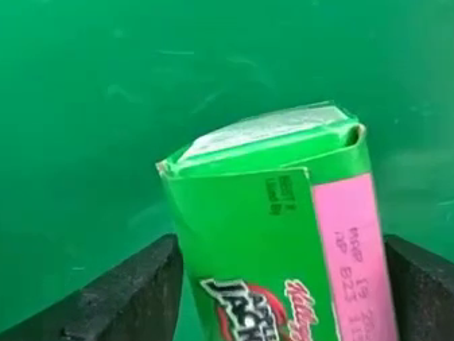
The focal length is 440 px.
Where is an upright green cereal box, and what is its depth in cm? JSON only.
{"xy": [271, 267], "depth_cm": 8.7}
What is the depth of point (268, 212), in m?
0.09
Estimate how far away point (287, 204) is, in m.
0.08
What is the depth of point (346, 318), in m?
0.09
